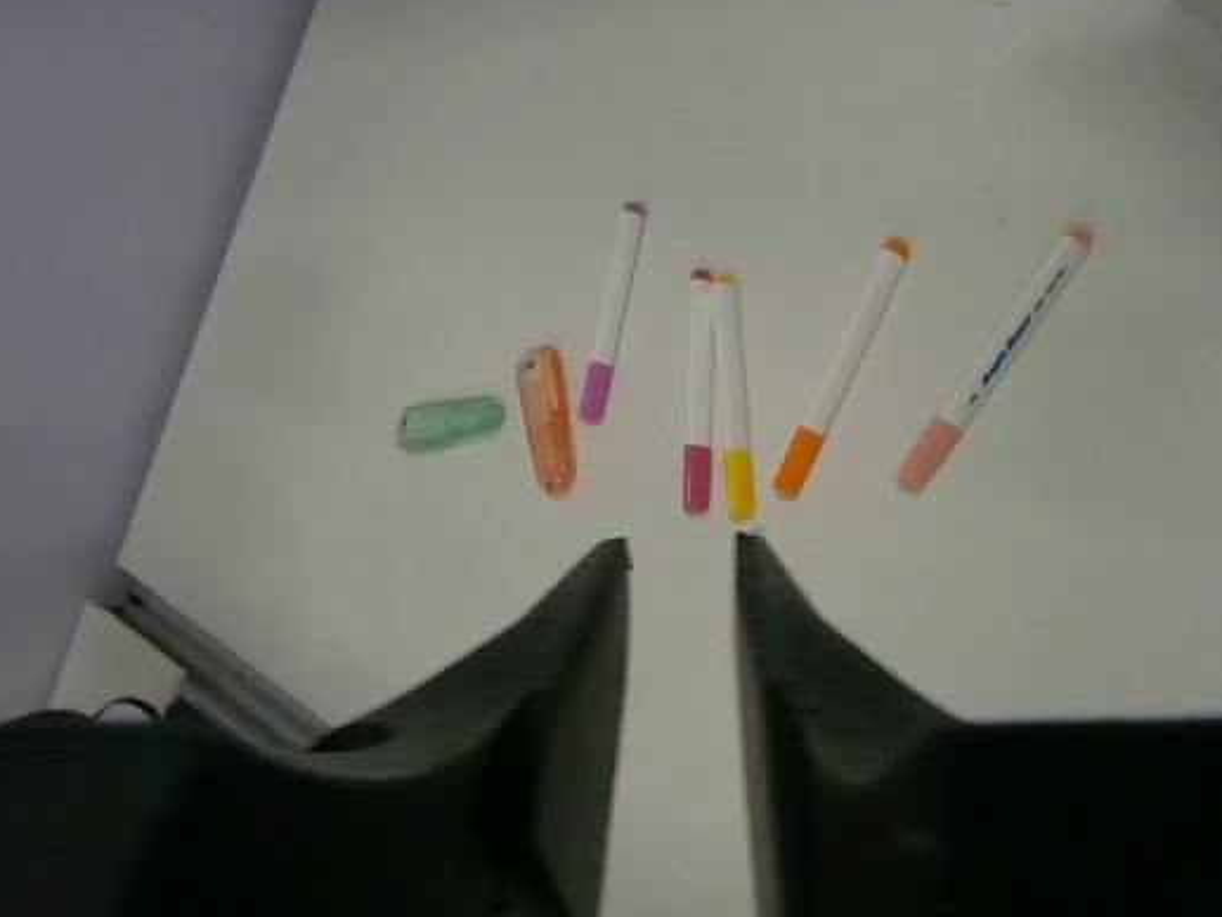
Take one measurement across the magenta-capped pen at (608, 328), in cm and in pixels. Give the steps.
Real size ≈ 12.4 cm
Endpoints: (589, 422), (636, 202)
Apparent size = √((636 − 589)² + (422 − 202)²) = 225 px
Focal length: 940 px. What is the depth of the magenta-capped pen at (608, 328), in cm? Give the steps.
Depth = focal length × real size / apparent size = 940 × 12.4 / 225 = 51.8 cm
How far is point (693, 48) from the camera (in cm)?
52.0
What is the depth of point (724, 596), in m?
0.421
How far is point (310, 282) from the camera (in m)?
0.699
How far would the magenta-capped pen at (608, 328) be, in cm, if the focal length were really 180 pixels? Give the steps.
Depth = focal length × real size / apparent size = 180 × 12.4 / 225 = 9.9 cm
